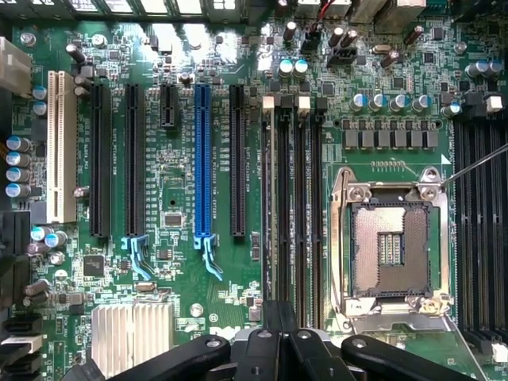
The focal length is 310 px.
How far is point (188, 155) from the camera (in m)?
0.193
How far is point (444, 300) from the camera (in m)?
0.196
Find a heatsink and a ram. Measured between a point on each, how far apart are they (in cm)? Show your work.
Heatsink: at (131, 337), depth ≈ 18.2 cm
Ram: at (270, 199), depth ≈ 19.3 cm
Offset across the image ≈ 11.5 cm
Depth offset = 19.3 - 18.2 = 1.1 cm
Total distance = √(offset across the image² + depth offset²) = √(11.5² + 1.1²) = 11.6 cm
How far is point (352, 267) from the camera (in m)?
0.194
